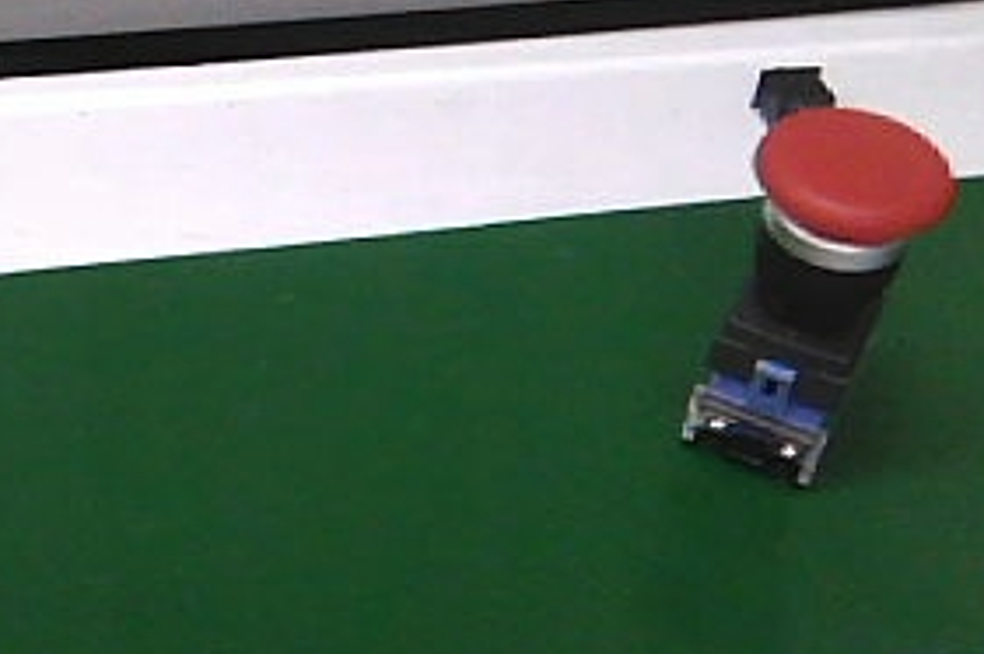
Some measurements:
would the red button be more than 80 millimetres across no
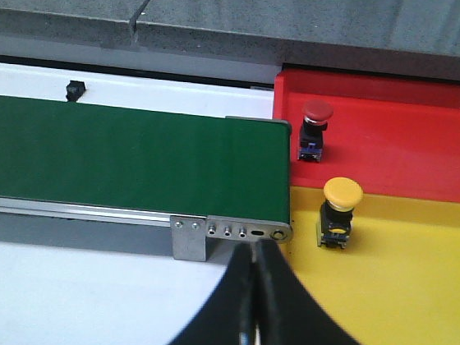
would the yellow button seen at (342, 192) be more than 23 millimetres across yes
